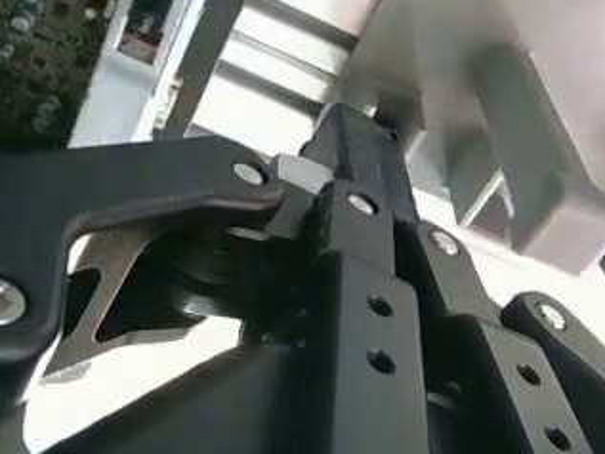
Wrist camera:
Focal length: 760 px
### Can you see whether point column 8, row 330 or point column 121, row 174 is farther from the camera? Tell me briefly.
Point column 121, row 174, by depth.

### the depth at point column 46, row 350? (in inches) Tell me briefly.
Around 2.9 in.

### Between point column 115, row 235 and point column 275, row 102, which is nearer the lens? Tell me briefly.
Point column 115, row 235 is closer to the camera.

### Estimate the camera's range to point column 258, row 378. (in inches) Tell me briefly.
Roughly 3.4 in.

